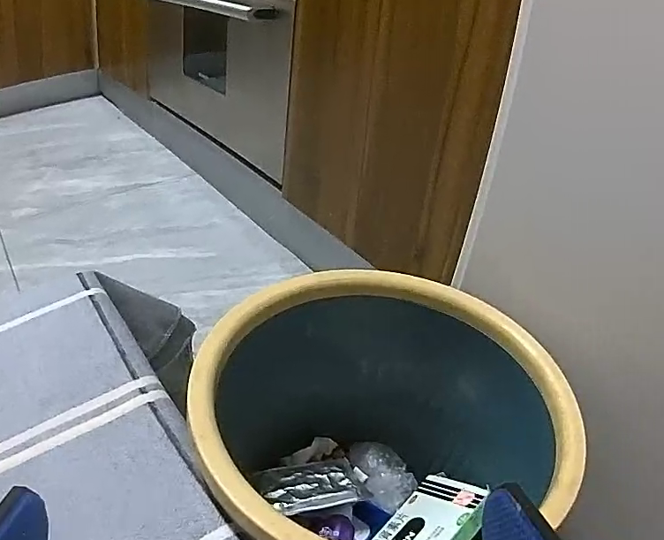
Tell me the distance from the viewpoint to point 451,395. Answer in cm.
44.1 cm.
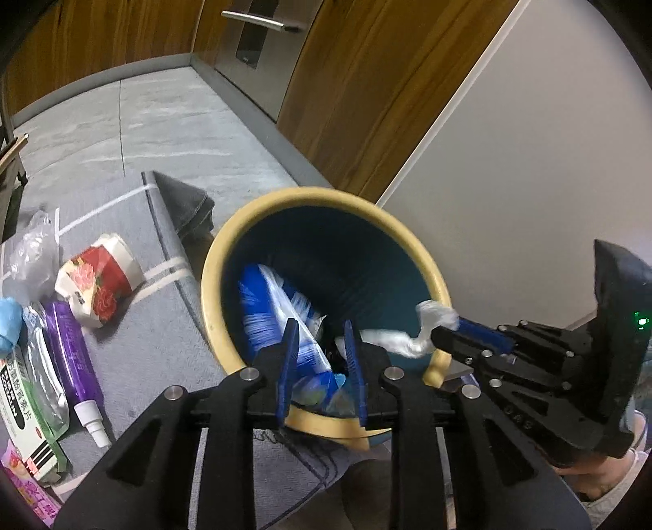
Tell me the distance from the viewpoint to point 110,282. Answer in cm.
15.0 cm.
